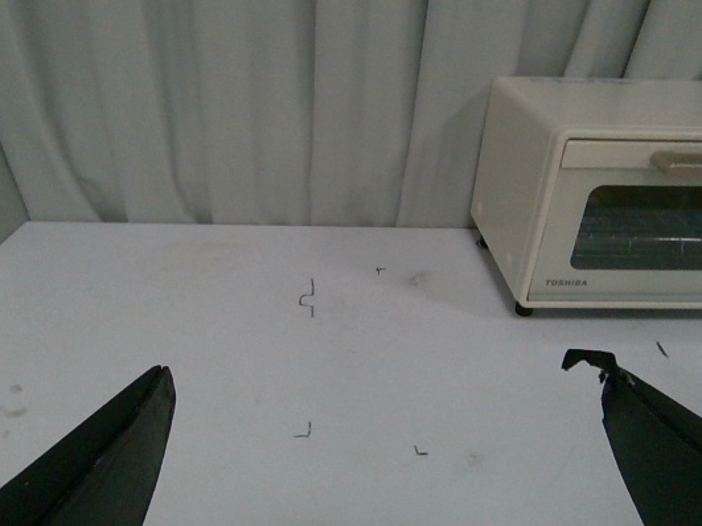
[request] I want to know how far point x=393, y=226 is from the camera. (Unit: metres)
[reply] 0.697 meters
[request] I want to know how far point x=369, y=501 is from the camera. (Unit: metres)
[reply] 0.356 meters
[request] I want to know how far point x=348, y=358 is from the camera. (Unit: metres)
[reply] 0.479 meters
[request] I want to know how far point x=549, y=258 is from the camera. (Unit: metres)
[reply] 0.493 meters
